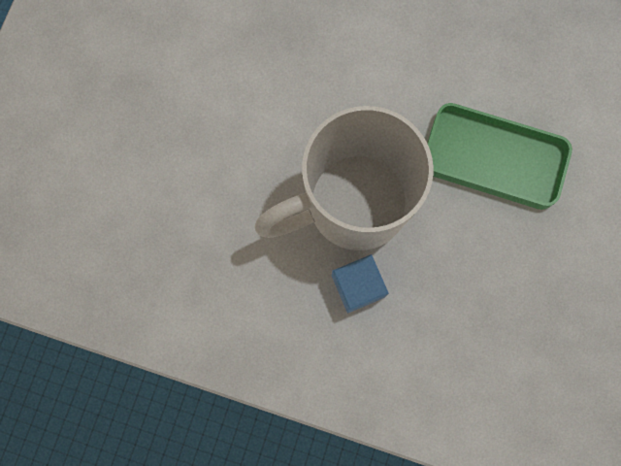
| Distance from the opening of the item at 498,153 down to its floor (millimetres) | 10 |
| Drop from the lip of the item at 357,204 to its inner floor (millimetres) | 82 |
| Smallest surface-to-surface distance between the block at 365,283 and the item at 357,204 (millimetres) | 6 |
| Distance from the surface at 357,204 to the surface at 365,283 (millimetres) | 66 |
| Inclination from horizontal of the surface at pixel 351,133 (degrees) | 87 |
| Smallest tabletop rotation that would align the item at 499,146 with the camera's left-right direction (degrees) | 18 |
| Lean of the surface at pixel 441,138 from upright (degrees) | 90 |
